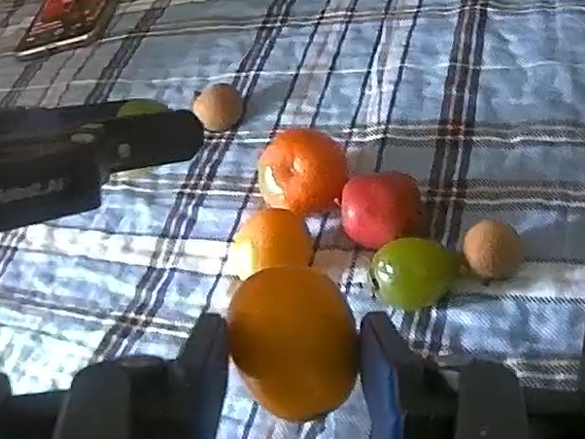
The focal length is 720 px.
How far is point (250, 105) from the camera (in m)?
0.391
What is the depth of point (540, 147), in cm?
30.3
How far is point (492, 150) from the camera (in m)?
0.312
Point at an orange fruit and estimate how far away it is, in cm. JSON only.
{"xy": [290, 321], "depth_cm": 12.7}
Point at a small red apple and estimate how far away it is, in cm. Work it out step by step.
Location: (382, 208)
Opposite edges: (341, 213), (421, 206)
Apparent span = √((421 − 341)² + (213 − 206)²) = 80 px
True span ≈ 3.1 cm
Depth = focal length × true span / apparent span = 720 × 3.1 / 80 = 27.9 cm
